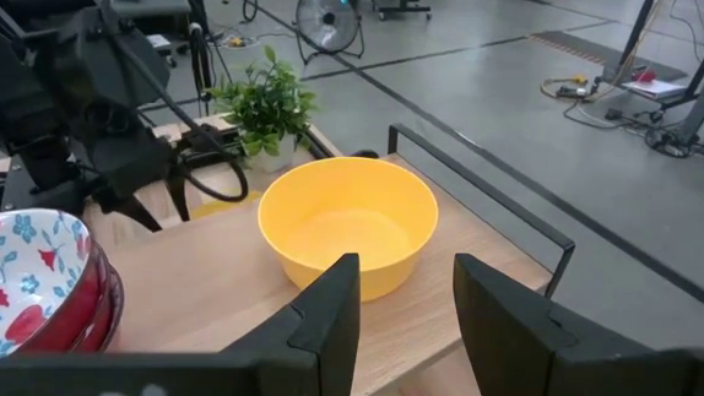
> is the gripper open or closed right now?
the gripper is open, with a gap between its two fingers.
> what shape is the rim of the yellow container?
round
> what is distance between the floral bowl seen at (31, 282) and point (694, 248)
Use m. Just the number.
2.165
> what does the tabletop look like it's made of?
light wood or wood laminate
